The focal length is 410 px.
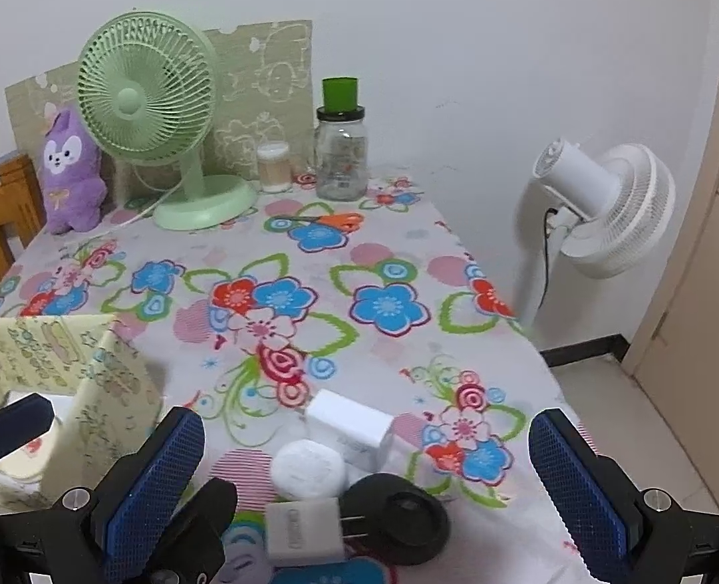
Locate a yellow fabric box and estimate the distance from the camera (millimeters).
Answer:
(36, 346), 263 millimeters

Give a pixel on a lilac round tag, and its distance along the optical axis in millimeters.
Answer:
(239, 569), 201 millimeters

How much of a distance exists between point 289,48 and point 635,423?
1399 mm

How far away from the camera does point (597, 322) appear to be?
1.177 metres

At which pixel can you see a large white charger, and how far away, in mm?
(350, 423), 255 mm

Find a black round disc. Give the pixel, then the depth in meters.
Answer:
(400, 517), 0.227 meters

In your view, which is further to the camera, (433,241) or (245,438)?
(433,241)

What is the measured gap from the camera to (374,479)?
255 mm

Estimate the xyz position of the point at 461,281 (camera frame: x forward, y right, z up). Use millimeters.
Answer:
(453, 115, 12)

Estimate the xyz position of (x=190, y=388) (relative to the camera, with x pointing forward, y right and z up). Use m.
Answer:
(0.329, -0.147, -0.084)

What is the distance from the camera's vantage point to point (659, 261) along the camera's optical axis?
1.022 metres

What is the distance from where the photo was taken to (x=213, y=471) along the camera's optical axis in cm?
26.8

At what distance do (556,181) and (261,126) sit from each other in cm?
53.1

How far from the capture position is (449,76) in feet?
2.174

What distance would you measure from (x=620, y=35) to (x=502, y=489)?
91.7cm

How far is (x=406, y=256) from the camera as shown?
494 millimetres

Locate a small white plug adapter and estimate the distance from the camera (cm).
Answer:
(300, 534), 21.1 cm

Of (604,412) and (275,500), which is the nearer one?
(275,500)

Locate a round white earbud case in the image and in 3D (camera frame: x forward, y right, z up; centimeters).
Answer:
[309,467], at (25.4, -3.3, -11.6)

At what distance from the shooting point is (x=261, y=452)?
28.3 cm

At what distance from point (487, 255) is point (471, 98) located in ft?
1.212

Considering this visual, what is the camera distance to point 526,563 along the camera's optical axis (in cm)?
20.5

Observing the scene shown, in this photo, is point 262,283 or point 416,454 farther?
point 262,283
